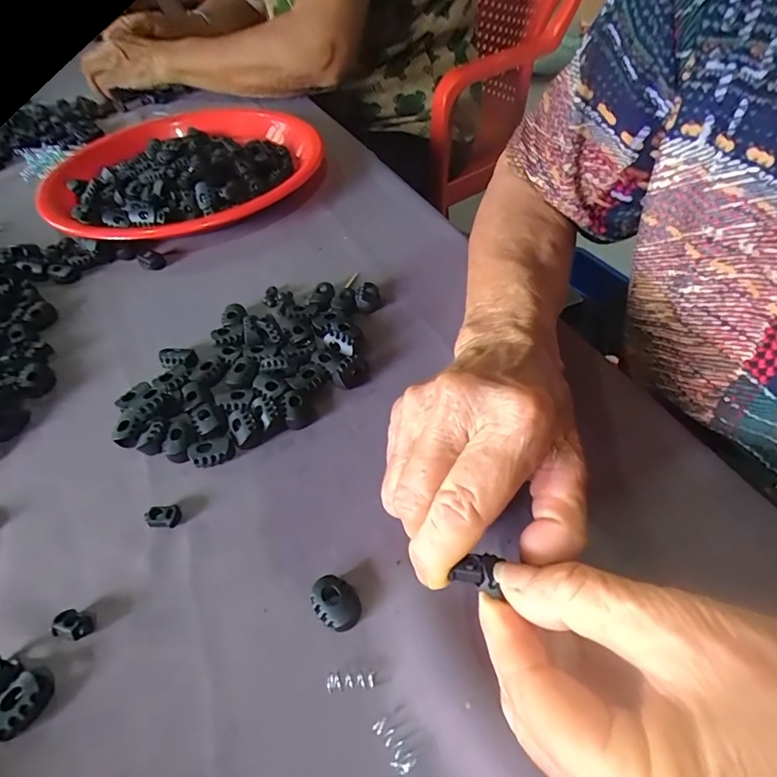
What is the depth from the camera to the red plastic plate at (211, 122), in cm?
44.3
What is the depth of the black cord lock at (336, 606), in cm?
19.4
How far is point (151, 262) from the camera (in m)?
0.370
